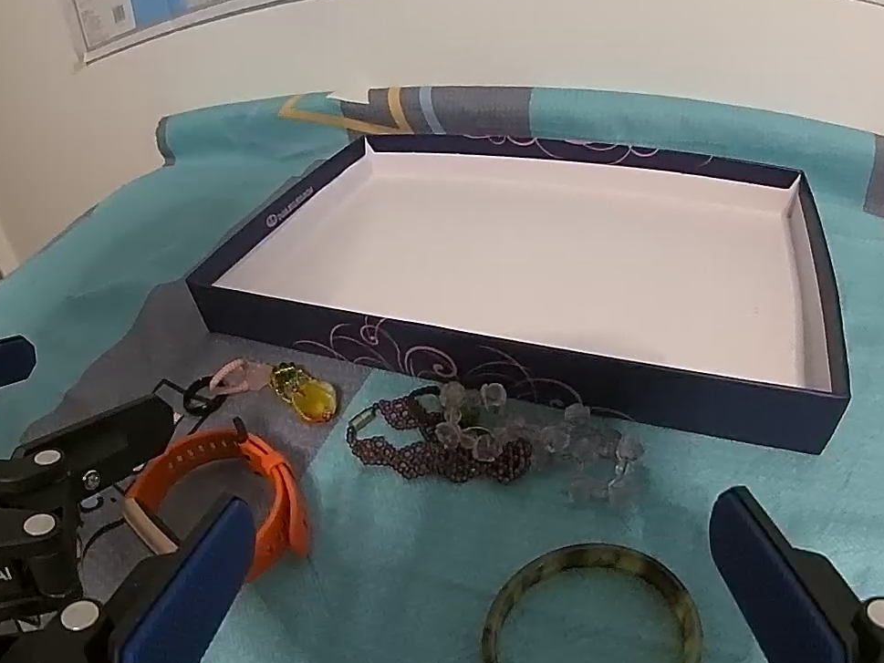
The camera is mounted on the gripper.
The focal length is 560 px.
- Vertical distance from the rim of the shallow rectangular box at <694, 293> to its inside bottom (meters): 0.03
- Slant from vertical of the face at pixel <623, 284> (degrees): 89
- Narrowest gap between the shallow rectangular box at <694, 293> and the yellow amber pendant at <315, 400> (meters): 0.01
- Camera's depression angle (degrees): 40
